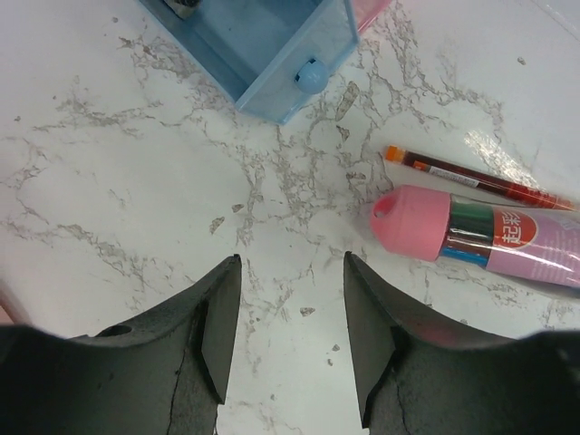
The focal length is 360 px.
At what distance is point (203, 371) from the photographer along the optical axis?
88 mm

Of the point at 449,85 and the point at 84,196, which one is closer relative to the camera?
the point at 449,85

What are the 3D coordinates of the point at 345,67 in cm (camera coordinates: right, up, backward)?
(3.3, 10.0, -23.3)

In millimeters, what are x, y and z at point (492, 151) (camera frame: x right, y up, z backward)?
(123, 42, -220)

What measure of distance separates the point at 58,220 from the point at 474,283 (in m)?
0.32

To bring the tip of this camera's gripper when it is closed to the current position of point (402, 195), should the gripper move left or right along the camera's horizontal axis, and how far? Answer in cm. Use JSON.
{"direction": "right", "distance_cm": 6.3}

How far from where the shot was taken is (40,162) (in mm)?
291

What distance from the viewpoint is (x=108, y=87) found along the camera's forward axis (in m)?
0.27

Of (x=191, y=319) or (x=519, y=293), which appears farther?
(x=519, y=293)

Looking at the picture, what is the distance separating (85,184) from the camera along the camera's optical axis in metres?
0.28

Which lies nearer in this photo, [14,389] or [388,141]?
[14,389]

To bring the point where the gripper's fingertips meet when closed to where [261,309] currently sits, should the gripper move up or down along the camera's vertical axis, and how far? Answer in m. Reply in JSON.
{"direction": "down", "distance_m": 0.049}

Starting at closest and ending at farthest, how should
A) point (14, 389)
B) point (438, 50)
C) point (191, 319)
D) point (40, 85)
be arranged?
point (14, 389), point (191, 319), point (438, 50), point (40, 85)

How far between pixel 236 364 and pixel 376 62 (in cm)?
24.0

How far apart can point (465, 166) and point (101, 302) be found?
0.30m

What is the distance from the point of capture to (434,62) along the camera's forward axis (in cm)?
22.1

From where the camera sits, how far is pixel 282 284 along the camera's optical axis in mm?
258

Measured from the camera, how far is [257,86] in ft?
0.55

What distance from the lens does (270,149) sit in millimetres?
249

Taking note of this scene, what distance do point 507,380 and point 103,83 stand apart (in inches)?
12.32

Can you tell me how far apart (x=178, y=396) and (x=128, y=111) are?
254mm

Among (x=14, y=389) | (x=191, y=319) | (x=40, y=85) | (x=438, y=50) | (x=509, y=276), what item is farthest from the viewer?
(x=40, y=85)

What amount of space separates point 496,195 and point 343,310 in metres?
0.12

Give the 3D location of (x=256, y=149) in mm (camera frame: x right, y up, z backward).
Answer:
(-28, 49, -251)

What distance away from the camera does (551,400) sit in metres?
0.03

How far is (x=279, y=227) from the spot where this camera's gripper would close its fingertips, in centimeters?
10.6

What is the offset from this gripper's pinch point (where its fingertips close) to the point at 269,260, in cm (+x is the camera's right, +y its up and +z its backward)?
(-1.7, -1.2, -10.9)
